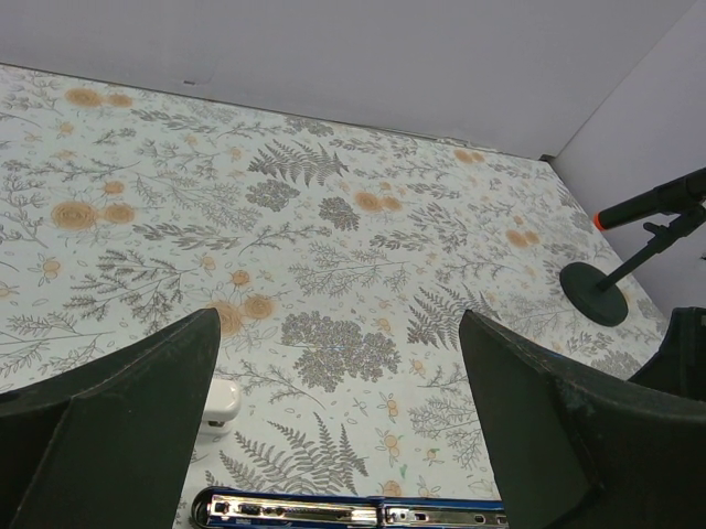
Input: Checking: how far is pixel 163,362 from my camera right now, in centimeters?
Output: Maybe 10.4cm.
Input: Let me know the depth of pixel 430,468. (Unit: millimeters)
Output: About 400mm.
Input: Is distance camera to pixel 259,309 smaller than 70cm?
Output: yes
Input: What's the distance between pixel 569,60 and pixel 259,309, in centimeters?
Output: Approximately 72.6cm.
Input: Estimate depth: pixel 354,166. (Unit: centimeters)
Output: Roughly 65.4cm from the viewpoint.
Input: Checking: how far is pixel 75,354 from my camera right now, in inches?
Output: That's 13.7in.
